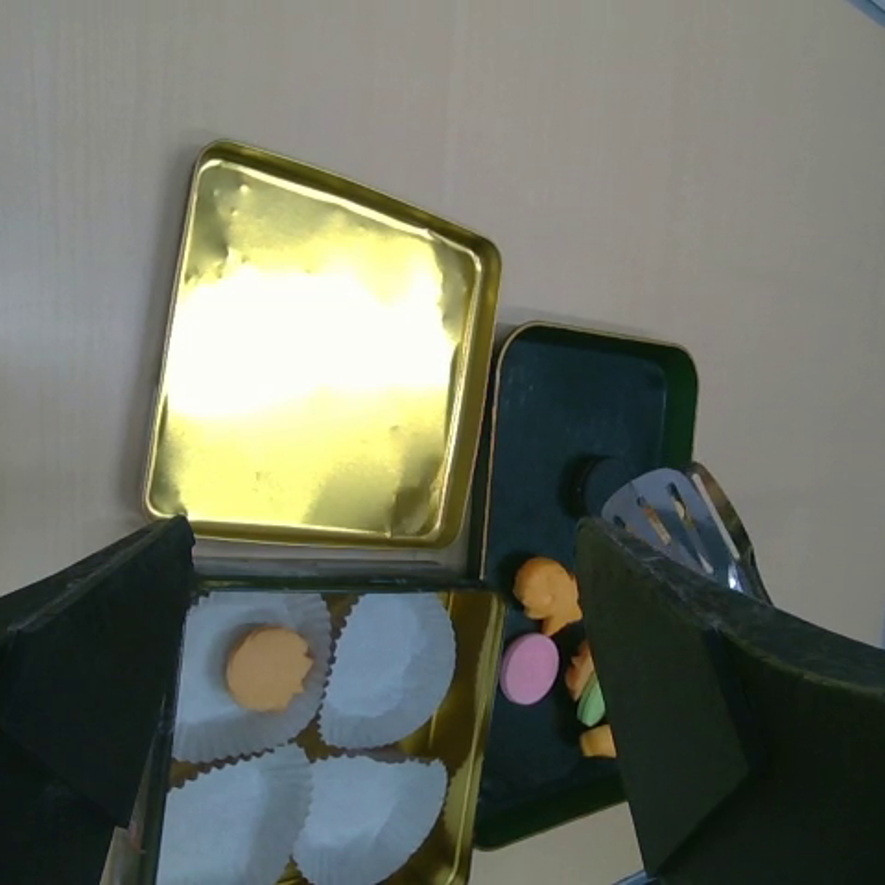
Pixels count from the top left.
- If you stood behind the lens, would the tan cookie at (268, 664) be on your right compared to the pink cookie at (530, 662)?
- No.
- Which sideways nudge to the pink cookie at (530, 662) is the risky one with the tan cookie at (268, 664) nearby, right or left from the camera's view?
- Left.
